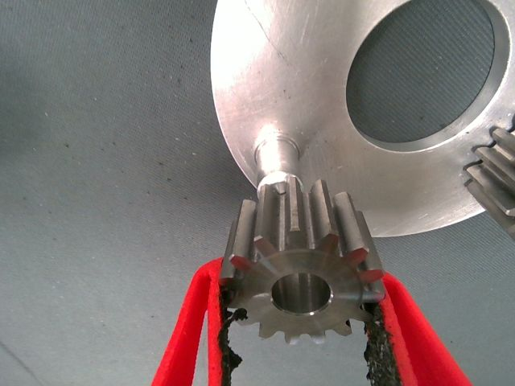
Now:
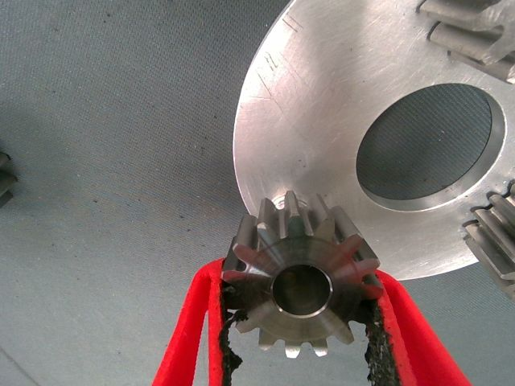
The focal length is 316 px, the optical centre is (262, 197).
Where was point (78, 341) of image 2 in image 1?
[59, 312]
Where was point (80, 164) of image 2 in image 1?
[48, 100]
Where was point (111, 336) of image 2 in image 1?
[93, 306]
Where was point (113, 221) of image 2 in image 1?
[87, 169]
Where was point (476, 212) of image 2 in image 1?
[479, 150]
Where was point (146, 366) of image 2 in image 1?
[132, 340]
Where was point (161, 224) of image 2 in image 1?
[139, 173]
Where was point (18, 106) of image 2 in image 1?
out of view
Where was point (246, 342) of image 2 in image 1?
hidden
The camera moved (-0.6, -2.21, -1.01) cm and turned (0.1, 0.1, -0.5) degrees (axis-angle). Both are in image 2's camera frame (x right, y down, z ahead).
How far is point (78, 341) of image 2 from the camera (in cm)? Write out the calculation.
Same point in image 1: (59, 312)
Lens distortion: small
Corrected for the turn = (59, 312) rotated by (-0.1, -0.1, 0.5) degrees = (57, 311)
Disparity in y = 311 - 341 = -30 px
Pixels from centre = 311 - 197 = 114 px
Depth = (focal length * move down - pixels from centre * move ahead) / disparity = (316 * (-2.21) - 114 * (-1.01)) / (-30) = (-698.36 - (-115.14)) / (-30) = -583.22 / (-30) = 19.4 cm
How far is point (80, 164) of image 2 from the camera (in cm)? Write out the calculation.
Same point in image 1: (48, 100)
Lens distortion: small
Corrected for the turn = (48, 100) rotated by (-0.1, -0.1, 0.5) degrees = (48, 99)
Disparity in y = 99 - 164 = -65 px
Pixels from centre = 99 - 197 = -98 px
Depth = (focal length * move down - pixels from centre * move ahead) / disparity = (316 * (-2.21) - (-98) * (-1.01)) / (-65) = (-698.36 - 98.98) / (-65) = -797.34 / (-65) = 12.3 cm
